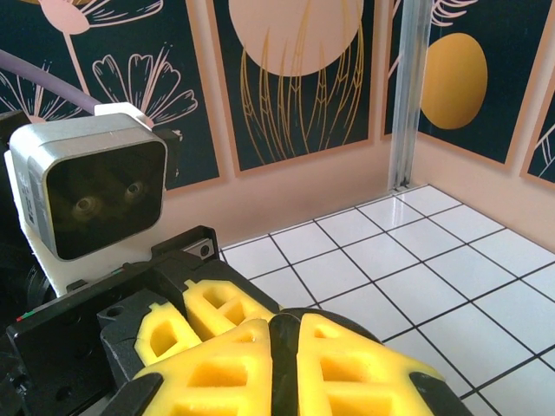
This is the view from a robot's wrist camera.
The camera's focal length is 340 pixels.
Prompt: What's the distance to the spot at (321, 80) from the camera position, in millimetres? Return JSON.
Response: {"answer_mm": 671}

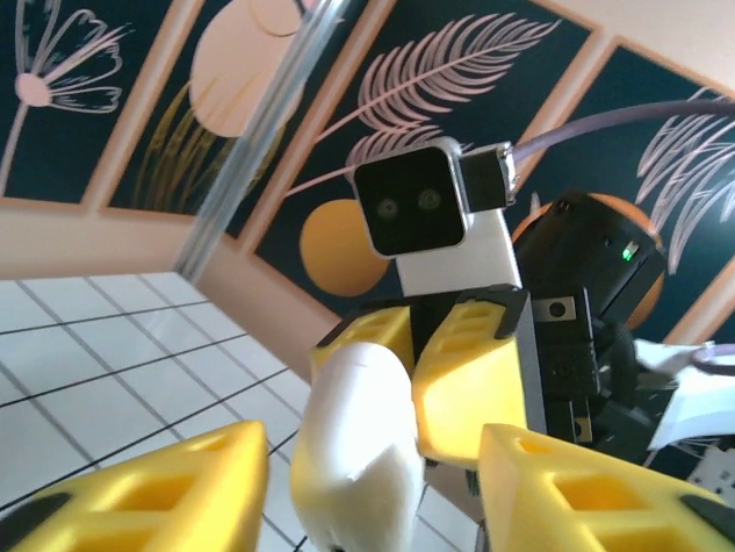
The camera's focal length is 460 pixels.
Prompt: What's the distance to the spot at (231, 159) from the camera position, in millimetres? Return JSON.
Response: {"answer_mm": 857}

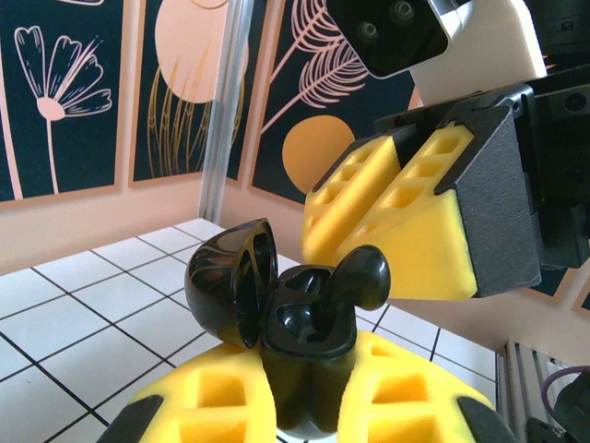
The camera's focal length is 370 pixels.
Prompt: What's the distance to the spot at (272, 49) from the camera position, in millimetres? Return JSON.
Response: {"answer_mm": 789}

